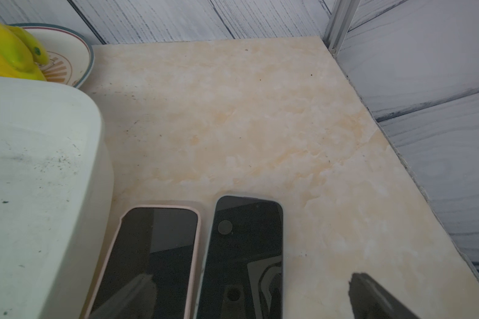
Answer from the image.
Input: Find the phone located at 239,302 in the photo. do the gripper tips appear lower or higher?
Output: Higher.
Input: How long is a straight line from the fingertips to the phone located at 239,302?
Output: 9.6 centimeters.
